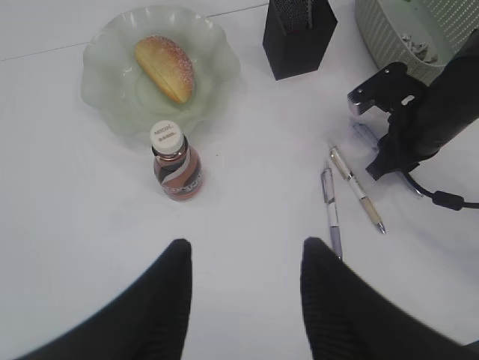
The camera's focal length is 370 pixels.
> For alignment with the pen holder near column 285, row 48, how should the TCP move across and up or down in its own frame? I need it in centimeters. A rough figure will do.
6 cm to the right; 4 cm up
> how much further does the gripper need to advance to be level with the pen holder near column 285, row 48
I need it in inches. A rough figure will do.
17 in
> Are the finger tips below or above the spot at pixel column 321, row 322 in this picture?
Above
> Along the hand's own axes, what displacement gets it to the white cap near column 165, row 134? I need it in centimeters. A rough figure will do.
8 cm to the left; 3 cm down; 25 cm forward
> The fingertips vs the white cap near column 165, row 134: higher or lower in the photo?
Lower
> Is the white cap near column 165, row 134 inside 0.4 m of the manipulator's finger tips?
Yep
